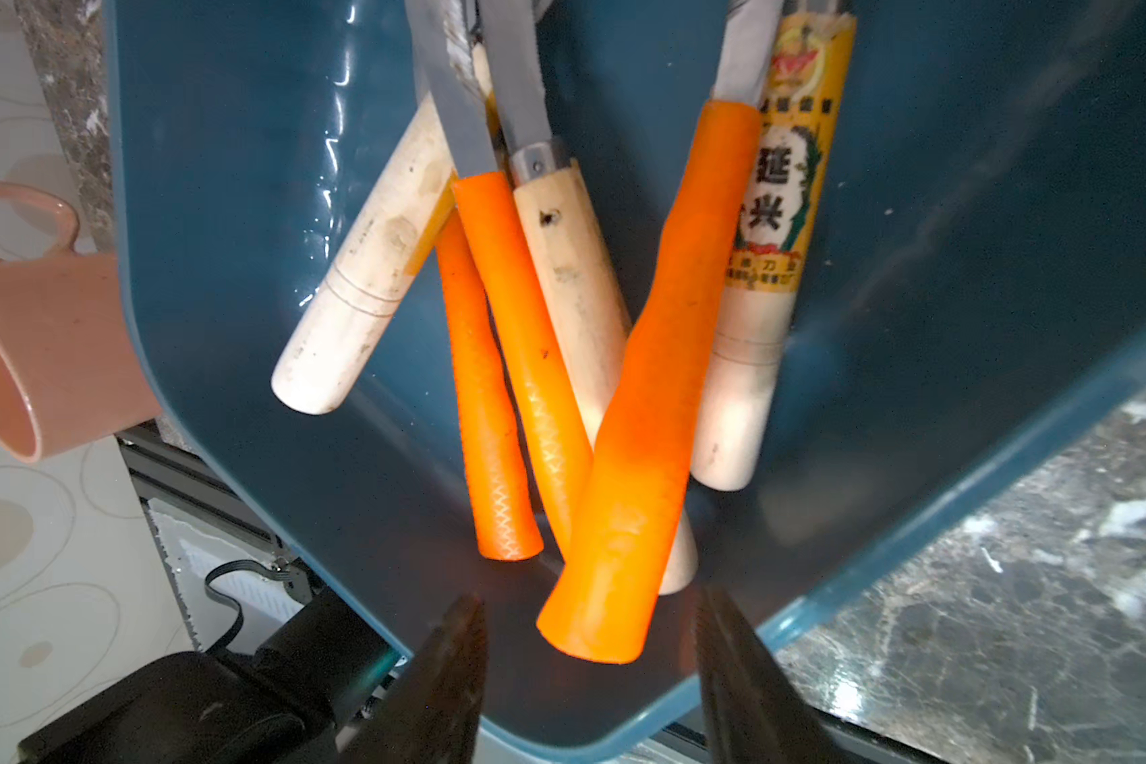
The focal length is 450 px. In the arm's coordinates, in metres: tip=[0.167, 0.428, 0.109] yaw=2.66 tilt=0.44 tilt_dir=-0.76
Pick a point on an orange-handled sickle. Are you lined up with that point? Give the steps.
Orange-handled sickle: at (595, 616)
Where the gripper would land: (640, 523)
Offset right in the picture ≈ -0.009 m
Offset up in the picture ≈ -0.026 m
Picture right, in the arm's axes = (cos(yaw), sin(yaw)) = (cos(2.66), sin(2.66)) = (-0.886, 0.463)
Picture up, in the arm's axes = (-sin(yaw), cos(yaw)) = (-0.463, -0.886)
Move = offset right × picture right + offset up × picture up = -0.009 × (-0.886, 0.463) + (-0.026) × (-0.463, -0.886) = (0.020, 0.019) m
Target = tip + move = (0.167, 0.428) + (0.020, 0.019) = (0.187, 0.447) m
Distance to move = √(0.020² + 0.019²) = 0.028 m
Lined up (within 0.02 m)? 0.028 ≥ 0.02, so no
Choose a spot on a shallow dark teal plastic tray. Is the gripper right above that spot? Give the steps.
Shallow dark teal plastic tray: at (1026, 243)
Where the gripper would land: (640, 523)
Offset right in the picture ≈ 0.075 m
Offset up in the picture ≈ 0.068 m
Picture right, in the arm's axes = (cos(yaw), sin(yaw)) = (cos(2.66), sin(2.66)) = (-0.886, 0.463)
Picture up, in the arm's axes = (-sin(yaw), cos(yaw)) = (-0.463, -0.886)
Move = offset right × picture right + offset up × picture up = 0.075 × (-0.886, 0.463) + 0.068 × (-0.463, -0.886) = (-0.098, -0.026) m
Target = tip + move = (0.167, 0.428) + (-0.098, -0.026) = (0.069, 0.402) m
Distance to move = √((-0.098)² + (-0.026)²) = 0.101 m
Lined up (within 0.02 m)? 0.101 ≥ 0.02, so no
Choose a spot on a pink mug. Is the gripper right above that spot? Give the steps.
Pink mug: at (64, 332)
Where the gripper would land: (640, 523)
Offset right in the picture ≈ -0.275 m
Offset up in the picture ≈ 0.018 m
Picture right, in the arm's axes = (cos(yaw), sin(yaw)) = (cos(2.66), sin(2.66)) = (-0.886, 0.463)
Picture up, in the arm's axes = (-sin(yaw), cos(yaw)) = (-0.463, -0.886)
Move = offset right × picture right + offset up × picture up = -0.275 × (-0.886, 0.463) + 0.018 × (-0.463, -0.886) = (0.235, -0.143) m
Target = tip + move = (0.167, 0.428) + (0.235, -0.143) = (0.402, 0.285) m
Distance to move = √(0.235² + (-0.143)²) = 0.275 m
Lined up (within 0.02 m)? 0.275 ≥ 0.02, so no
